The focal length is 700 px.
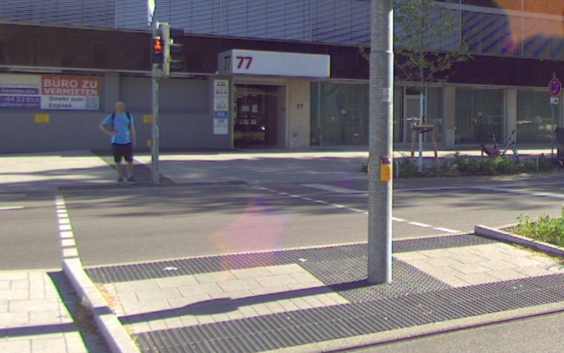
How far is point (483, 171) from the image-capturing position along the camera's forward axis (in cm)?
1868

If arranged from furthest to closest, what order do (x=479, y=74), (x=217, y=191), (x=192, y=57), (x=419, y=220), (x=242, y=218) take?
1. (x=479, y=74)
2. (x=192, y=57)
3. (x=217, y=191)
4. (x=242, y=218)
5. (x=419, y=220)

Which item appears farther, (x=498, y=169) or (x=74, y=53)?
(x=74, y=53)

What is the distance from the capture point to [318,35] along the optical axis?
2816 centimetres

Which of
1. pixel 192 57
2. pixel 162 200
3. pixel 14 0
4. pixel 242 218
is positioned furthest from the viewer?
pixel 192 57

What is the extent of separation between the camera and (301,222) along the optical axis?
9.23 metres

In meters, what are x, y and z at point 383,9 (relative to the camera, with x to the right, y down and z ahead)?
(0.81, -1.30, 5.56)

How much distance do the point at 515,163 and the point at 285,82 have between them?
10.9 meters

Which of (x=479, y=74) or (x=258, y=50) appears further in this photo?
(x=479, y=74)

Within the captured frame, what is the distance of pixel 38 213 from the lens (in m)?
10.8

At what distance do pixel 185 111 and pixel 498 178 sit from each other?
46.1ft

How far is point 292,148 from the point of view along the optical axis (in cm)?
2666

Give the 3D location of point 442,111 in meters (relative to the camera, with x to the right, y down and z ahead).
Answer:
(7.30, -2.82, 31.33)

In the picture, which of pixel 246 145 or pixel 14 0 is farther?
pixel 246 145

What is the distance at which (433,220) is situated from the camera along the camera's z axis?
9028mm

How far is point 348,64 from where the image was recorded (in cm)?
2893

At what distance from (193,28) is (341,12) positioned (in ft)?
19.7

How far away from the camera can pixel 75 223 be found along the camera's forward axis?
31.9 ft

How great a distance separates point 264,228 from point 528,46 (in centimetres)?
2679

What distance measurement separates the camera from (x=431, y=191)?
1295 centimetres

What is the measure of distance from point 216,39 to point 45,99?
6094 millimetres

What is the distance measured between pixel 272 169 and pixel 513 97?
58.6 ft

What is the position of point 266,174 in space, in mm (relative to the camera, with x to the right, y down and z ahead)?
(-322, -50, 17713)
